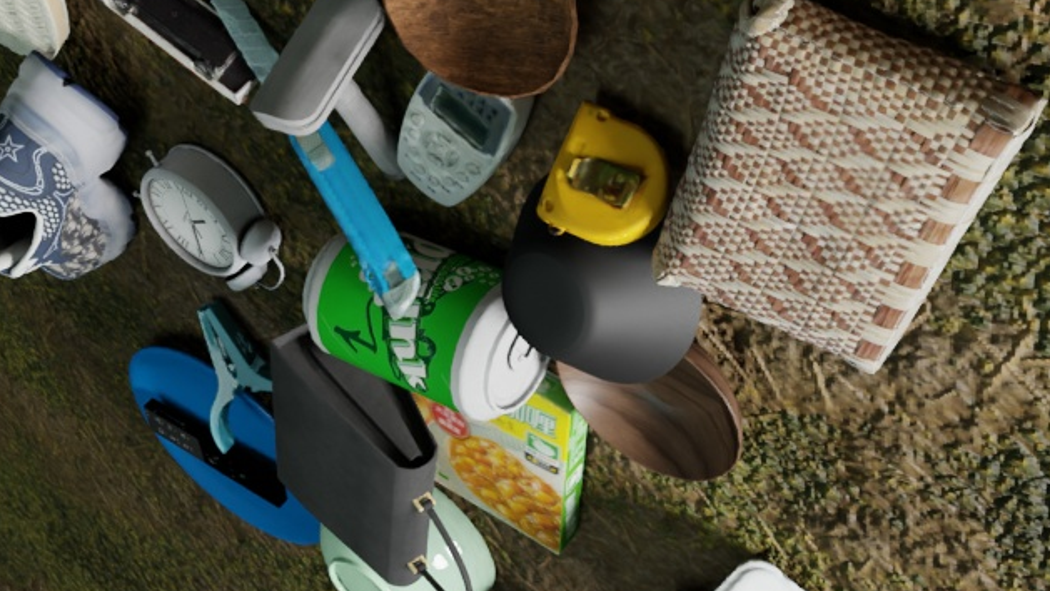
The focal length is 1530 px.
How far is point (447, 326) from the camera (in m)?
0.876
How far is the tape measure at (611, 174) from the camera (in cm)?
75.2
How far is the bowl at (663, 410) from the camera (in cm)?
86.6
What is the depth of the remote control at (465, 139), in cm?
82.6
